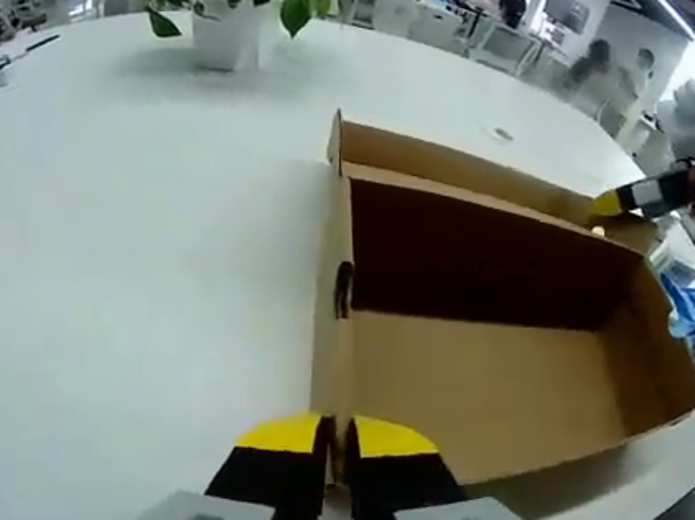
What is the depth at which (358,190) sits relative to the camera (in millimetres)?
190

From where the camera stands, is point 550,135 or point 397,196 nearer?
point 397,196

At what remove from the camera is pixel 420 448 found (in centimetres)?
8.4

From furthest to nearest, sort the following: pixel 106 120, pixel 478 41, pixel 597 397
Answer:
pixel 478 41, pixel 106 120, pixel 597 397

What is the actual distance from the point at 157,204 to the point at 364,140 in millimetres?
200

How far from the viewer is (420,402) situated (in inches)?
7.72

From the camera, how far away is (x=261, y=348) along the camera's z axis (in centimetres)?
21.0

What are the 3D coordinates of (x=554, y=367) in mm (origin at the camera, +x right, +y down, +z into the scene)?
(168, 87, 236)

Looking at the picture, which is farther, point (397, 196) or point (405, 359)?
point (405, 359)

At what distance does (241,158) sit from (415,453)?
0.317 m

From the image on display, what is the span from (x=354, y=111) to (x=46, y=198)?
0.399 m

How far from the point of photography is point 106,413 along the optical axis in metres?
0.154

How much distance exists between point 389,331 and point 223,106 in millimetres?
352

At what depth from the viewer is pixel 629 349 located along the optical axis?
0.236m

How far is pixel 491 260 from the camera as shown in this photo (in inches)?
8.85

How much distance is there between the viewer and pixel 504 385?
21.4cm

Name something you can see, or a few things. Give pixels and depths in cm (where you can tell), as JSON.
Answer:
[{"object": "blue-and-white soft packet", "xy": [685, 295]}, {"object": "open brown shoe box", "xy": [504, 389], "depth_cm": 21.3}, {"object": "white table", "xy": [60, 257], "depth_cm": 20.8}]

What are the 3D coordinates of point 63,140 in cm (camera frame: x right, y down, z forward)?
(-34.3, -14.4, 29.6)
